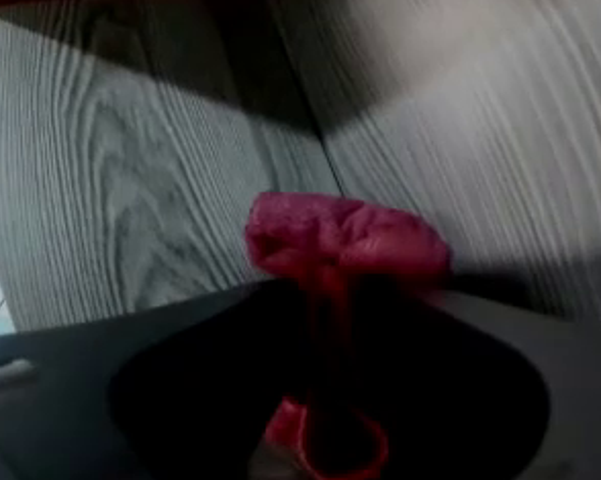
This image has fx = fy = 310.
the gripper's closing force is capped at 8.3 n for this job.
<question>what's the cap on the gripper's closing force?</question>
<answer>the closing force is capped at 8.3 n.</answer>
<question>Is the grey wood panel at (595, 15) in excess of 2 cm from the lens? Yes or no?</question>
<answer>Yes</answer>
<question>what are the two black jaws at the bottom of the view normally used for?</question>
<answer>they're used for gripping and picking things up.</answer>
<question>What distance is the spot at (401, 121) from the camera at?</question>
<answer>The camera is 9.7 cm from the spot at (401, 121).</answer>
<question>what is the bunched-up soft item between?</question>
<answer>it's between the two dark gripper fingers.</answer>
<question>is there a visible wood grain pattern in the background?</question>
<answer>yes, the background surfaces have a visible wood grain pattern.</answer>
